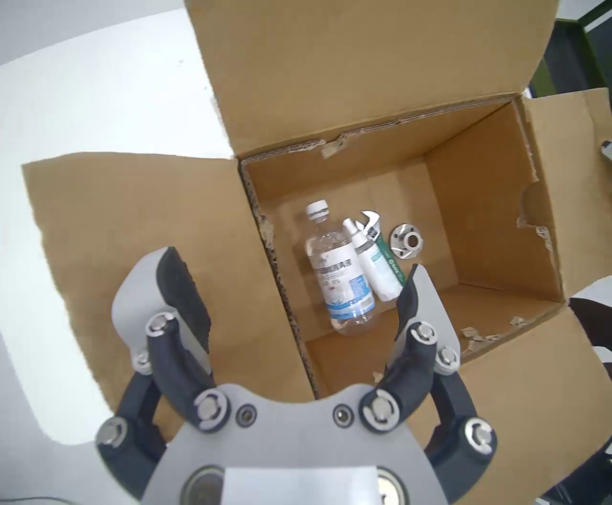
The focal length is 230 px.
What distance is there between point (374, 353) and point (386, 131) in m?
0.235

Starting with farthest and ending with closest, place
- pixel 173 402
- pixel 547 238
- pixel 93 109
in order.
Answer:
pixel 93 109
pixel 547 238
pixel 173 402

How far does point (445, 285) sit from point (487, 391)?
0.231 metres

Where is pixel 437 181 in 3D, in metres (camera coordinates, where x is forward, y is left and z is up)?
(0.361, -0.225, 0.116)

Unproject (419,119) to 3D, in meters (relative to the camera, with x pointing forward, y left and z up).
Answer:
(0.209, -0.114, 0.127)

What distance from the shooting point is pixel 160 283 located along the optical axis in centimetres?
8.5

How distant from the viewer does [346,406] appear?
0.187 feet

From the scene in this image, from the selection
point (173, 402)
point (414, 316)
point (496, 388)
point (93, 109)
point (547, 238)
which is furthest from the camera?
point (93, 109)

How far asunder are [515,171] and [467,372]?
0.760 ft

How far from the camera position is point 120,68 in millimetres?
312

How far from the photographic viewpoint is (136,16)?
315mm

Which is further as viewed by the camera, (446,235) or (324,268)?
(446,235)

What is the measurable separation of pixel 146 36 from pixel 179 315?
462 millimetres

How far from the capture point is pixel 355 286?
0.942 ft

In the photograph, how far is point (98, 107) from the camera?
1.013ft

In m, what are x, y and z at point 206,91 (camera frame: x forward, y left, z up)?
(0.331, 0.138, 0.244)

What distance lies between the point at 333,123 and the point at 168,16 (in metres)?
0.372

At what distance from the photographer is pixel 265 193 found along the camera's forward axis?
29.1cm

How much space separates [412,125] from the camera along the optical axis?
21.6 centimetres

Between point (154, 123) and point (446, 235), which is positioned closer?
point (154, 123)

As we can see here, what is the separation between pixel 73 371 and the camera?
0.305 m

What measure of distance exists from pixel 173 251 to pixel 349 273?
0.717 feet

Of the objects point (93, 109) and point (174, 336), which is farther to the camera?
point (93, 109)
